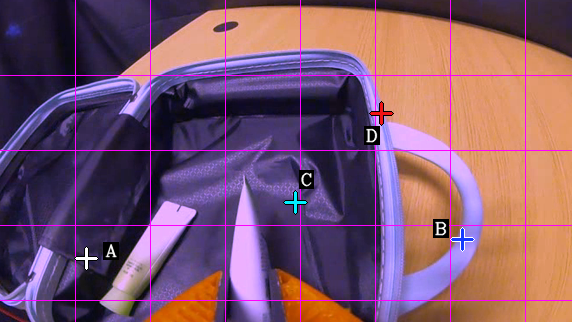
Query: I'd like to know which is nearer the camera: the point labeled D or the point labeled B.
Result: the point labeled B
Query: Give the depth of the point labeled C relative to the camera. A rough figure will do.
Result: about 0.23 m
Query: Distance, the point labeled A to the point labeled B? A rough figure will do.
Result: about 0.27 m
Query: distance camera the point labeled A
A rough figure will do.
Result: about 0.16 m
